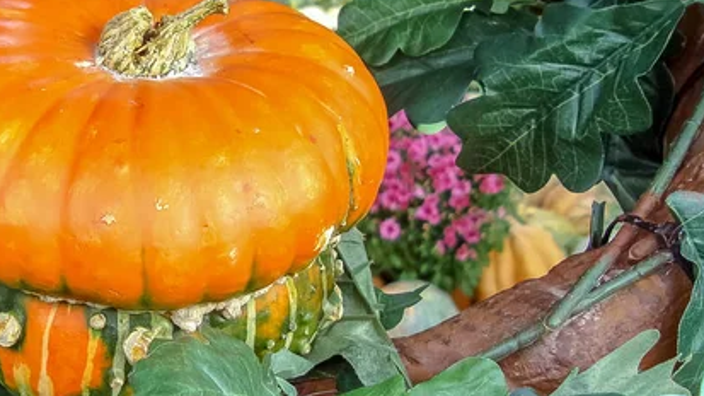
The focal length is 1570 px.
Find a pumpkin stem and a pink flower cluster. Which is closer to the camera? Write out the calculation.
Pumpkin stem: pixel (154, 40), depth ≈ 78.1 cm
Pink flower cluster: pixel (433, 203), depth ≈ 161.0 cm
Comparison: 78.1 < 161.0
Closer: pumpkin stem
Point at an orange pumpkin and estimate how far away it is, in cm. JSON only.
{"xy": [128, 144], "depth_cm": 72.5}
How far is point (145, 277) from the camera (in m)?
0.725
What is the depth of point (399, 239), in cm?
164.5
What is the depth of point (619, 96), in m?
0.859
